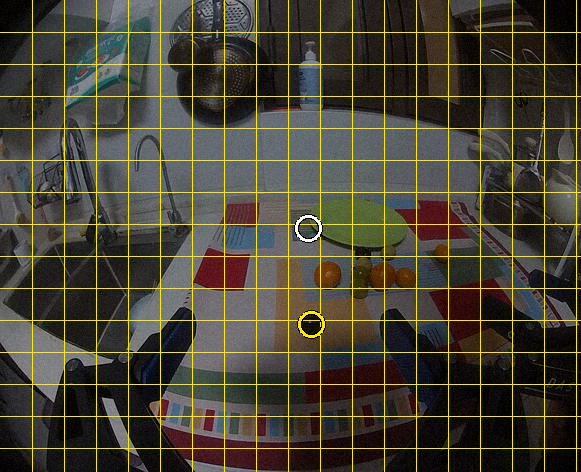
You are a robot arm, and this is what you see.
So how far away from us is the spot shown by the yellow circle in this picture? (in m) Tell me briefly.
Depth: 0.250 meters.
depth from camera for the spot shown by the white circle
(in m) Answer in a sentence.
Its depth is about 0.476 meters.
